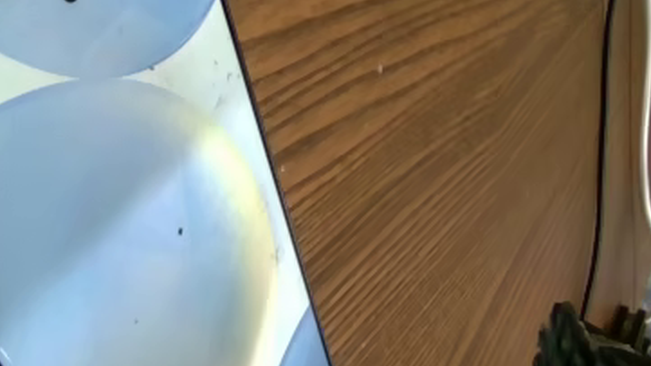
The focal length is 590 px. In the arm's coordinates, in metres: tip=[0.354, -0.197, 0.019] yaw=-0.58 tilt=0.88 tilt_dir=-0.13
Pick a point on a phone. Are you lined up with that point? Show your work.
Phone: at (44, 127)
Going straight down, the gripper lands at: (141, 287)
Gap right in the picture ≈ -0.020 m
Gap up in the picture ≈ 0.035 m
Picture right, in the arm's axes = (cos(yaw), sin(yaw)) = (cos(-0.58), sin(-0.58)) = (0.836, -0.548)
Picture up, in the arm's axes = (-sin(yaw), cos(yaw)) = (0.548, 0.836)
Move = gap right · picture right + gap up · picture up = -0.020 · (0.836, -0.548) + 0.035 · (0.548, 0.836) = (0.002, 0.040) m
Target = tip + move = (0.354, -0.197) + (0.002, 0.040) = (0.356, -0.157) m
Distance to move = √(0.002² + 0.040²) = 0.040 m
Lined up (within 0.02 m)? 0.040 ≥ 0.02, so no
